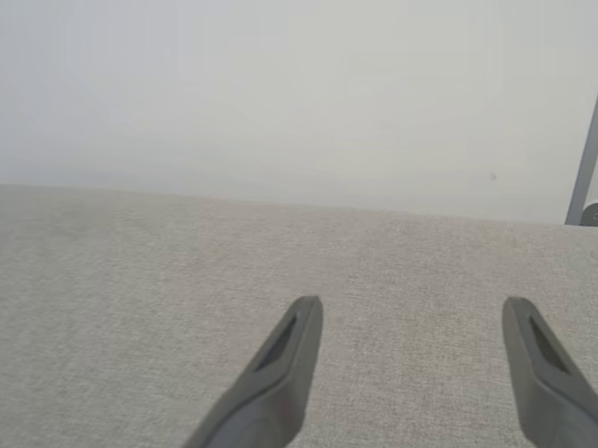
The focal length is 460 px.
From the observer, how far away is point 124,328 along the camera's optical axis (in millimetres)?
294

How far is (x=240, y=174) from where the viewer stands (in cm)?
65.1

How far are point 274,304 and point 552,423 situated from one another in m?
0.23

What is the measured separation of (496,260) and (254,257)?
6.81 inches

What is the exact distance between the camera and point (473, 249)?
0.33 m

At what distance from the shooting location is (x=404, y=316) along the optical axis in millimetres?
271

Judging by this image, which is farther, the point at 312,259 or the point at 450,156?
the point at 450,156

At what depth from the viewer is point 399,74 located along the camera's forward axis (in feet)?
1.65

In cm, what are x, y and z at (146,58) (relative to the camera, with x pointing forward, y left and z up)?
(59.9, 17.6, 19.6)

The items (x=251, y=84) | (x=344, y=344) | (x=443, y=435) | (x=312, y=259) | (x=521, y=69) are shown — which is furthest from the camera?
(x=251, y=84)

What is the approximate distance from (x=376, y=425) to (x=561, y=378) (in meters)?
0.16

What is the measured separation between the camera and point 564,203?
51.8 cm

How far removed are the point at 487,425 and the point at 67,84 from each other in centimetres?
64.8

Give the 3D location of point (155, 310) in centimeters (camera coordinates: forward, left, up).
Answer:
(30.5, 8.4, -5.3)

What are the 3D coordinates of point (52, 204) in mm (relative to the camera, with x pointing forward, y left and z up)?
(465, 214, 17)

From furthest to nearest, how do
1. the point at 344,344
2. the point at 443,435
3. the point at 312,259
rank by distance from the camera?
the point at 312,259 → the point at 344,344 → the point at 443,435

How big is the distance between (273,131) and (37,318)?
0.35 meters

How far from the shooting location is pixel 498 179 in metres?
0.53

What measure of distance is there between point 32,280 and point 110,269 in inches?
1.89

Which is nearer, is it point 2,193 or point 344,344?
point 344,344

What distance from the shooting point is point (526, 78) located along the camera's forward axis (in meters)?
0.46

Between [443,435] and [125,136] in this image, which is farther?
[125,136]

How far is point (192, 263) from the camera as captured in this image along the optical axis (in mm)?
344
